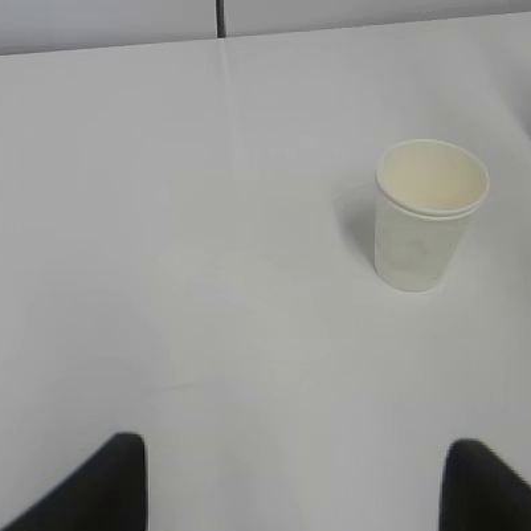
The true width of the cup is 6.0 cm.
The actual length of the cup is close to 9.9 cm.
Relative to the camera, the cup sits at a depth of 44.0 cm.
